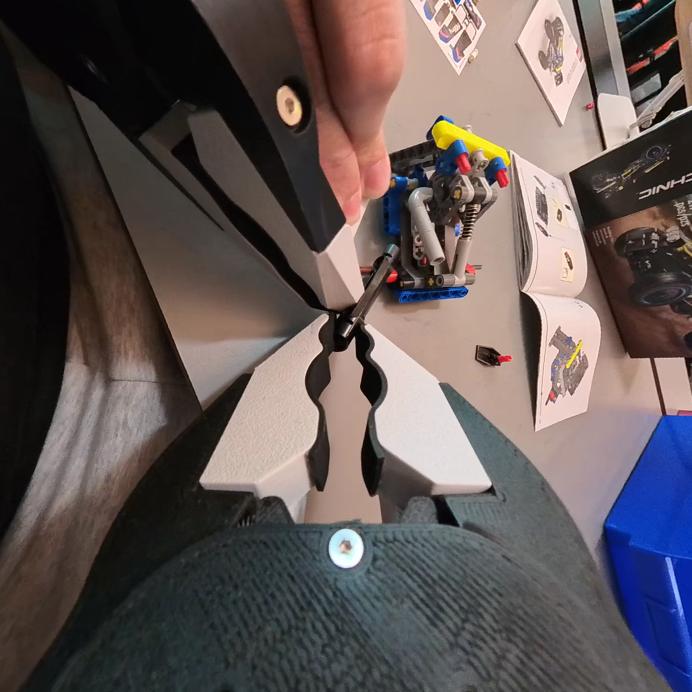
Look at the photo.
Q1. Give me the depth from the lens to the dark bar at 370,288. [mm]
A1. roughly 141 mm

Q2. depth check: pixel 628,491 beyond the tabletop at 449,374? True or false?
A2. true

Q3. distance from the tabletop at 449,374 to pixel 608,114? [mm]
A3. roughly 503 mm

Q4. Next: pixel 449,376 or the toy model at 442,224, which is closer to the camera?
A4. the toy model at 442,224

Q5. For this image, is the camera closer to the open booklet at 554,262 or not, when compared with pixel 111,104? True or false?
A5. false

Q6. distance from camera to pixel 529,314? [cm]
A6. roughly 27.8 cm

